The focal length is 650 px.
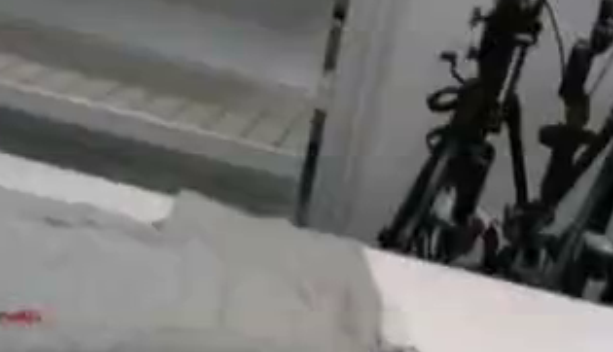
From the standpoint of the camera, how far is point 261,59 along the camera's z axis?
136.1cm

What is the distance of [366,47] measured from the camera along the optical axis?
132.6 centimetres

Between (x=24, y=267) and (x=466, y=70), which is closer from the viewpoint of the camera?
(x=24, y=267)

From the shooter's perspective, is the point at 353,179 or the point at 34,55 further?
the point at 353,179

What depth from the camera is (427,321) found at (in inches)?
20.07

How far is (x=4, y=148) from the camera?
1479mm

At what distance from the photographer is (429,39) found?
55.54 inches

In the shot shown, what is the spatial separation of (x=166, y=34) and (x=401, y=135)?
53.5 centimetres

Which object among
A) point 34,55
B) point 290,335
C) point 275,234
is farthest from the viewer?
point 34,55

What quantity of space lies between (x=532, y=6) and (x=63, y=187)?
0.654 meters

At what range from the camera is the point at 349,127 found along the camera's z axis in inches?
54.87

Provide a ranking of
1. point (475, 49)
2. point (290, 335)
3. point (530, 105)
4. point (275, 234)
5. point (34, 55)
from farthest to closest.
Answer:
point (530, 105) → point (34, 55) → point (475, 49) → point (275, 234) → point (290, 335)

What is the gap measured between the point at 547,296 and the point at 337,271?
0.206 metres

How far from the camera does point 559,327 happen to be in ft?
1.766

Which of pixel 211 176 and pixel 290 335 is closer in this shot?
pixel 290 335

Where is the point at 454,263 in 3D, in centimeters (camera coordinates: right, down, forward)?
(24.7, 14.5, 104.3)

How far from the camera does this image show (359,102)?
4.535 feet

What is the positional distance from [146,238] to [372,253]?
20.2 cm

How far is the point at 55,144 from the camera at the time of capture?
57.33 inches

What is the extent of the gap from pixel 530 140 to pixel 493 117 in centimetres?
48.8

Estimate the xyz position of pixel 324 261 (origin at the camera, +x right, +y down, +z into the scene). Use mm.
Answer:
(17, 77, 578)

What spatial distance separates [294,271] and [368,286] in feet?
0.212

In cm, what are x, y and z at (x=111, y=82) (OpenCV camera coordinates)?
(-32.7, -15.6, 119.5)
